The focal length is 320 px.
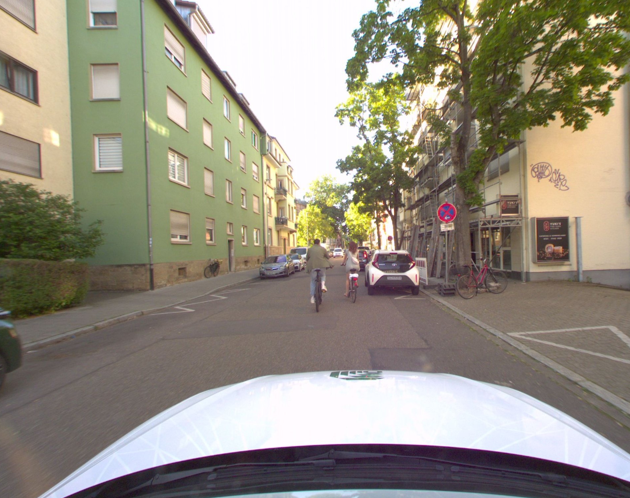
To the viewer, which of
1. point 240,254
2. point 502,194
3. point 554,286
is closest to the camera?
point 554,286

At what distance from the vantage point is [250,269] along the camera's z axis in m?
27.8

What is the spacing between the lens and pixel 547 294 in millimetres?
8152

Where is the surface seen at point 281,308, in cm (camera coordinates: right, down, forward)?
(-87, 163, 904)

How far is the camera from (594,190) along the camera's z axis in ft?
34.3

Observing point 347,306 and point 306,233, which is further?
point 306,233

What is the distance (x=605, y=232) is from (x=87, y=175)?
67.1 feet

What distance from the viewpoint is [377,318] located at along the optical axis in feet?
23.3

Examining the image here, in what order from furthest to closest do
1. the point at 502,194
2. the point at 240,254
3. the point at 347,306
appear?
the point at 240,254
the point at 502,194
the point at 347,306

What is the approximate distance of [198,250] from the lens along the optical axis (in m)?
18.8

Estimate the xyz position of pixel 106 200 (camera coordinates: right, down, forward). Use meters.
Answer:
(-8.62, -2.02, 14.54)

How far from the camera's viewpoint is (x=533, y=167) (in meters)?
10.7

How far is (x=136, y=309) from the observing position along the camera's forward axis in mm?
10511

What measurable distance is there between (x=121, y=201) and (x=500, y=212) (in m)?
15.3

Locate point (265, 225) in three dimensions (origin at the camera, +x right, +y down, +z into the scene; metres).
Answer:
(-4.75, -2.28, 32.49)

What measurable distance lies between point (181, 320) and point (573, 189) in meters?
13.3

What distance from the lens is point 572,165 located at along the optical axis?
10.6m

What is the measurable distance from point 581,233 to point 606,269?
1700 mm

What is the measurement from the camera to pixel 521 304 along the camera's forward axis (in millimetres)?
7463

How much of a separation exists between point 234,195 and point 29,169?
41.8 ft

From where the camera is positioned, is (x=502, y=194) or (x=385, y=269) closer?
(x=385, y=269)

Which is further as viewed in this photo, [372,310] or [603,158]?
[603,158]

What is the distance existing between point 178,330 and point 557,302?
28.9 ft
